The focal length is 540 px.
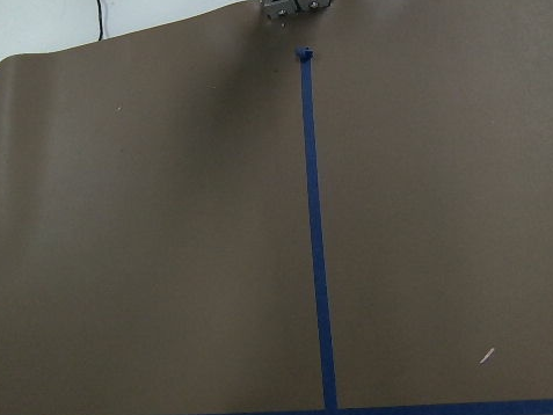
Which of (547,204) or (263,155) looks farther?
(263,155)

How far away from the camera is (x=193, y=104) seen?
547 mm

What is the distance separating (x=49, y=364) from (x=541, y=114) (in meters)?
0.490

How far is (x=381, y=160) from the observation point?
0.461m

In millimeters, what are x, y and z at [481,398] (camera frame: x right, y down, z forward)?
(148, 137, 384)

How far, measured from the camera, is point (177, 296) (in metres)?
0.489

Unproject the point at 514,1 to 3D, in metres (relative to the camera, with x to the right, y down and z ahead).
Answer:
(0.211, -0.183, 0.461)

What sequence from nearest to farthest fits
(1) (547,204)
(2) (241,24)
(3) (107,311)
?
(1) (547,204), (3) (107,311), (2) (241,24)

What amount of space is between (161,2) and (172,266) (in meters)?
0.419

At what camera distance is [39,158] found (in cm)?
59.5

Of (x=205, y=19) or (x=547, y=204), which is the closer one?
(x=547, y=204)

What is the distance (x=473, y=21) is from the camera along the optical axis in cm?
46.9

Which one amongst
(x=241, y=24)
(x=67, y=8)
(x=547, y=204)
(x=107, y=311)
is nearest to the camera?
(x=547, y=204)

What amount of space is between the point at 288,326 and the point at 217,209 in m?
0.129

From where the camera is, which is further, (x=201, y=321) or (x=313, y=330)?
(x=201, y=321)

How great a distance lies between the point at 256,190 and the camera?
1.621ft

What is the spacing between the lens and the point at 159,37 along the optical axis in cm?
58.8

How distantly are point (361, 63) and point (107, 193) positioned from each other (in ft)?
0.928

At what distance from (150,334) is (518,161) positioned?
1.142 feet

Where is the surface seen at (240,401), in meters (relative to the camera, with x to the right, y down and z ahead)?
(-0.029, 0.158, 0.443)

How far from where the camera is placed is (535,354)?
1.247 ft

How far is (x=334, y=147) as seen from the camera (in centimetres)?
48.0

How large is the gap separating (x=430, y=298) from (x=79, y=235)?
34.5 centimetres
